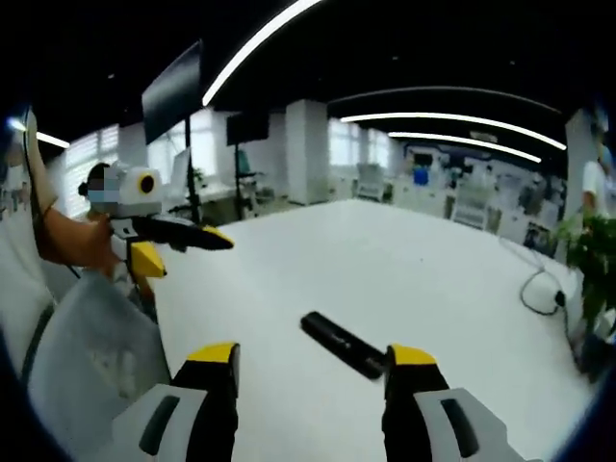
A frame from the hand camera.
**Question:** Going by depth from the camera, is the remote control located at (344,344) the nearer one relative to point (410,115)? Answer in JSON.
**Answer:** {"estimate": true}

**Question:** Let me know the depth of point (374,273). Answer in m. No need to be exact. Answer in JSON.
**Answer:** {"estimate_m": 0.45}

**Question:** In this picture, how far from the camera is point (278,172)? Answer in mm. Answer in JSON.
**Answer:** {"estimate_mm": 4224}

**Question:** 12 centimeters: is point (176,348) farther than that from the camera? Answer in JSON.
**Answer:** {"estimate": true}

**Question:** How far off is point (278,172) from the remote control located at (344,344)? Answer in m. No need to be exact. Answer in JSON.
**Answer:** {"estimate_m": 4.40}

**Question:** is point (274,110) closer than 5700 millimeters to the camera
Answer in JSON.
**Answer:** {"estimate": true}

